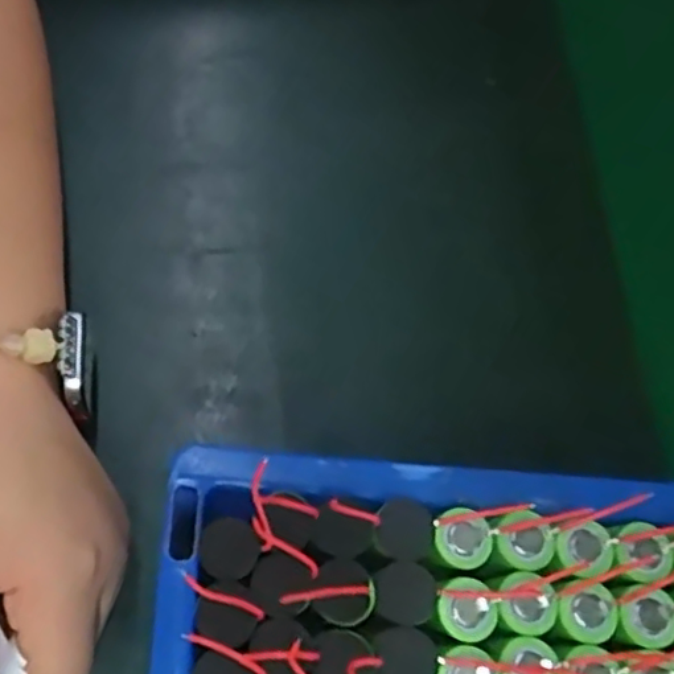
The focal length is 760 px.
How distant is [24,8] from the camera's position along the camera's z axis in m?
0.313

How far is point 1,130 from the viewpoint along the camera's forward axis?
0.933 ft

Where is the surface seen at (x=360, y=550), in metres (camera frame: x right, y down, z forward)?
(0.006, 0.065, 0.235)

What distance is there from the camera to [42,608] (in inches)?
8.67

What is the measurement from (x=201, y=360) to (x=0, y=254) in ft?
0.309

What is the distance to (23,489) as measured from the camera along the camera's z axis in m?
0.230

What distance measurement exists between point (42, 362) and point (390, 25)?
25.8cm

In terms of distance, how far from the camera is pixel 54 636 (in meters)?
0.221

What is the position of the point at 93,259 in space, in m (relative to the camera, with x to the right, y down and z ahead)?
(-0.107, -0.034, 0.322)

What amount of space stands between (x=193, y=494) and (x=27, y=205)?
0.134m

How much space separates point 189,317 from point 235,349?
25 millimetres

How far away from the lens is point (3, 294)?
0.265 m

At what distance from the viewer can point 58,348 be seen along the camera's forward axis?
267 millimetres

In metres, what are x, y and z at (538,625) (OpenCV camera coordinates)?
(0.058, 0.085, 0.234)

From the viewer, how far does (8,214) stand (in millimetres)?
278

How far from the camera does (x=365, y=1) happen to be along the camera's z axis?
414mm

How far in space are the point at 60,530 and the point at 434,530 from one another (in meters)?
0.114
